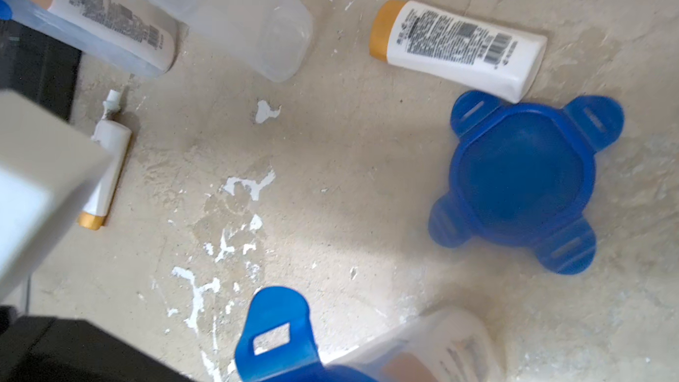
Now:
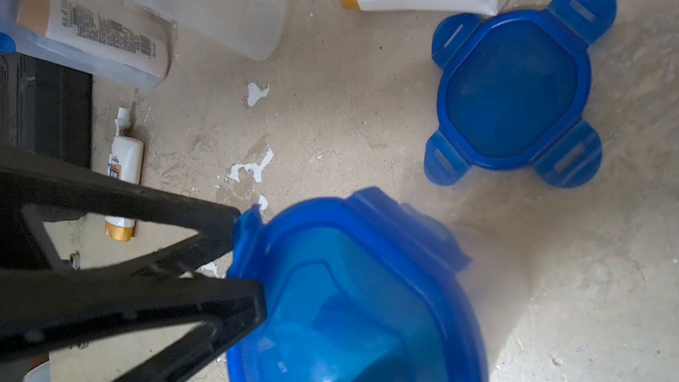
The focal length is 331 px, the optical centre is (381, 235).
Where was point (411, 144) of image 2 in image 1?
[418, 200]
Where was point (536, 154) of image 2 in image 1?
[536, 238]
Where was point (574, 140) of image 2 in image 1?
[573, 233]
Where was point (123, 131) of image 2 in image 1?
[111, 115]
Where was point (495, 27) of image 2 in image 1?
[514, 113]
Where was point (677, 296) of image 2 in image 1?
out of view
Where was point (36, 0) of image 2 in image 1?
out of view
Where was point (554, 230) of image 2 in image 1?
[543, 310]
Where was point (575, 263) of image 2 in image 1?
[559, 344]
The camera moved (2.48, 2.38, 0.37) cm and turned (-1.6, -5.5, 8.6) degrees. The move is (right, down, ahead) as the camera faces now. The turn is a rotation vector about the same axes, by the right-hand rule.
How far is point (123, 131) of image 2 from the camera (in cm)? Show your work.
In image 1: (111, 115)
Lens distortion: small, but non-square pixels can throw off triangulation
Depth by eye ≈ 42.3 cm
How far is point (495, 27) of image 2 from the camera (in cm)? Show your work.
In image 1: (514, 113)
Lens distortion: small, but non-square pixels can throw off triangulation
Depth by eye ≈ 19.9 cm
